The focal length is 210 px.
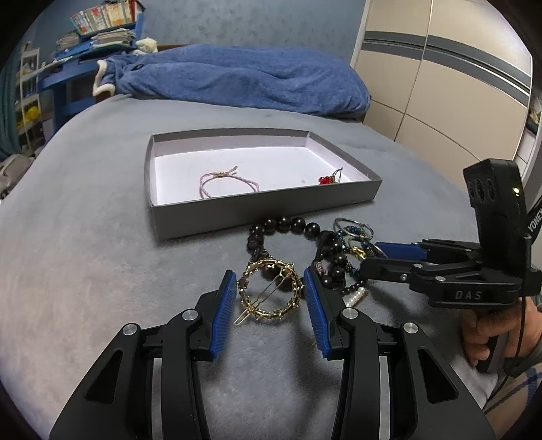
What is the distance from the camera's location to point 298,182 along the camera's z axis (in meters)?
0.277

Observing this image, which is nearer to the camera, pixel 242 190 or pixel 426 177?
pixel 242 190

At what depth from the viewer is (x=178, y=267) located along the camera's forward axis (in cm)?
14.4

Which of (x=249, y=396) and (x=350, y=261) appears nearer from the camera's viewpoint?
(x=249, y=396)

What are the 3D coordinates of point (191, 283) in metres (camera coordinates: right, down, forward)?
(-0.056, 0.043, 0.137)

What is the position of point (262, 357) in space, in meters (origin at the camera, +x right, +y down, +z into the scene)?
(-0.005, 0.080, 0.106)

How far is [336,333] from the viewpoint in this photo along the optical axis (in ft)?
0.224

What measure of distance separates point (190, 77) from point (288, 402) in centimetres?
104.1

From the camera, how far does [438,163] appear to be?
3.296 ft

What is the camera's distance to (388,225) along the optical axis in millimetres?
248

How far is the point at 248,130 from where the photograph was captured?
32.5 centimetres

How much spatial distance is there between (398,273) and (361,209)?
147 millimetres

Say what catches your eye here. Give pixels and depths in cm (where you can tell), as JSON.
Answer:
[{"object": "pink cord bracelet", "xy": [227, 181]}, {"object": "grey plush bedspread", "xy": [85, 271]}, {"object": "gold wreath-shaped hair clip", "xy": [270, 293], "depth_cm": 14.3}]

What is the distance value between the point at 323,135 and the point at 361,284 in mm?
505

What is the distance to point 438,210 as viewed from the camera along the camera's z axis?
34.2cm

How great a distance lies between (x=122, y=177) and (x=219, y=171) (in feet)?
0.440

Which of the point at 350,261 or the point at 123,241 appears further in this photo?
the point at 350,261

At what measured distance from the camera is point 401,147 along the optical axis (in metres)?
0.762
